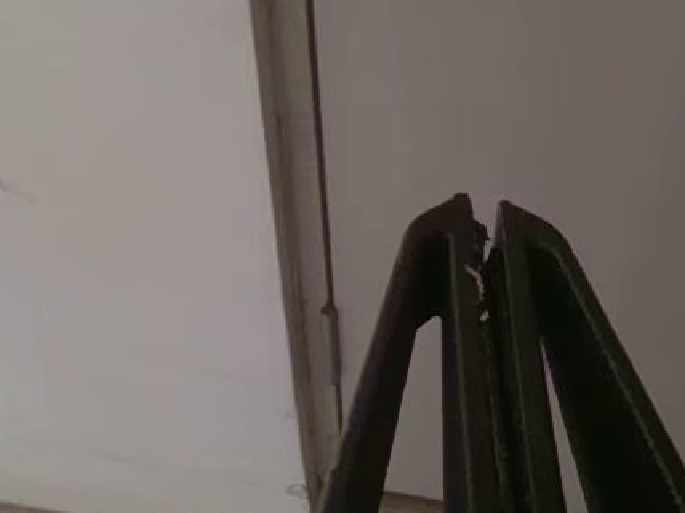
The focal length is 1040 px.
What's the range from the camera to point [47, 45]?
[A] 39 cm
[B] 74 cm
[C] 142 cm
[B] 74 cm
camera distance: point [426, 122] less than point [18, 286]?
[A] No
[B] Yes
[B] Yes
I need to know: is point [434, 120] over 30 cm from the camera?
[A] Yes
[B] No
[A] Yes
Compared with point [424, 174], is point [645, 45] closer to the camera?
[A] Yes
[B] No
[A] Yes
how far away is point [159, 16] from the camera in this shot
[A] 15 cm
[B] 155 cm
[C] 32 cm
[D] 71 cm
[D] 71 cm
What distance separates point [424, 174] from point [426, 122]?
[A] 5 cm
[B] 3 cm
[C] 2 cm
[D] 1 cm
[A] 5 cm
